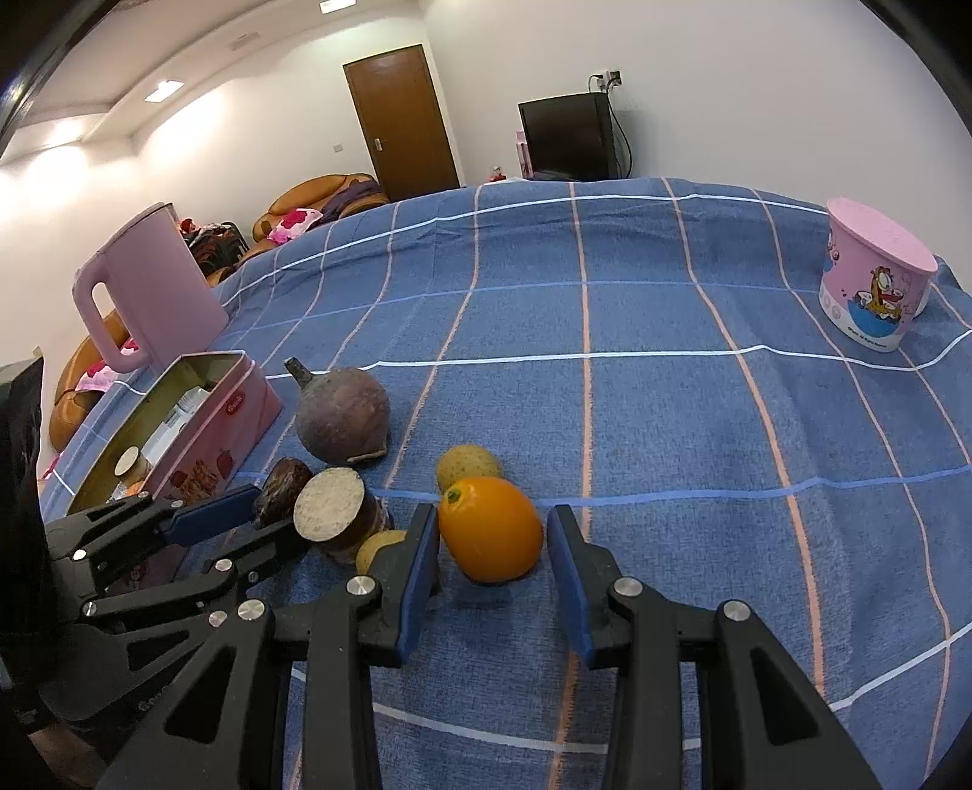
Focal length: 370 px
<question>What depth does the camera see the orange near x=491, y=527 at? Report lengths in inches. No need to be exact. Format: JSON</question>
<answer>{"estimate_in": 4}</answer>
